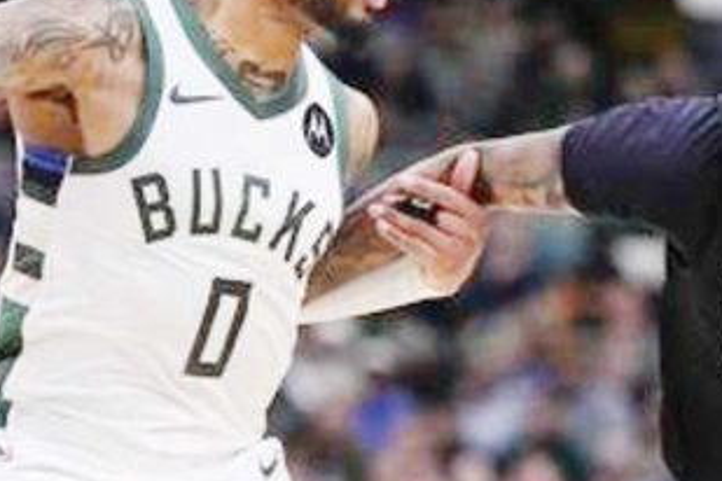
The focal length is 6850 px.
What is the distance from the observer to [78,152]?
12323 mm

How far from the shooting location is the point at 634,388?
105ft

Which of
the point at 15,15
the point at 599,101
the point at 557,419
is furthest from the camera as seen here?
the point at 599,101

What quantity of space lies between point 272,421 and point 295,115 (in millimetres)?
19692

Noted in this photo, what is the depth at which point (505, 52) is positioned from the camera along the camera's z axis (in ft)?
131

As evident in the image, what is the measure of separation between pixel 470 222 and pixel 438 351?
20.4m

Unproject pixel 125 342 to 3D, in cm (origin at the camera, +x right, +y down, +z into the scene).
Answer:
(-42, 18, 1228)

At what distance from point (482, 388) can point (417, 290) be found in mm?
19055

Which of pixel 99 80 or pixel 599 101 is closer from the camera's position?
pixel 99 80

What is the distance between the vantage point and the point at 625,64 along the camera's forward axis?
134 feet

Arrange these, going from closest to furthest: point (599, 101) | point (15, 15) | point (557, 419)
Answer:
point (15, 15) → point (557, 419) → point (599, 101)

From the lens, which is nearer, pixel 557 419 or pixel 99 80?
pixel 99 80

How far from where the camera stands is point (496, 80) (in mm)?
39153

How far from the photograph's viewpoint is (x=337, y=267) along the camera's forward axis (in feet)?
44.6

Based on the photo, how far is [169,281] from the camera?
12.3 meters

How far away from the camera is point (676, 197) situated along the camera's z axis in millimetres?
12880

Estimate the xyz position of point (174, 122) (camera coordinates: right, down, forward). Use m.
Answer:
(-0.34, -0.21, 12.34)

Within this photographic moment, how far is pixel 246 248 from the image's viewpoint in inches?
489

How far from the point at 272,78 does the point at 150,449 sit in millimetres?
891

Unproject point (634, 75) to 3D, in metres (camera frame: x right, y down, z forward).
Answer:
(1.56, -0.94, 38.94)

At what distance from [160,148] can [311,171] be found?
1.71 ft

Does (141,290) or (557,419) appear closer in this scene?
(141,290)

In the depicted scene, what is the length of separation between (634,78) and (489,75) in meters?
1.02
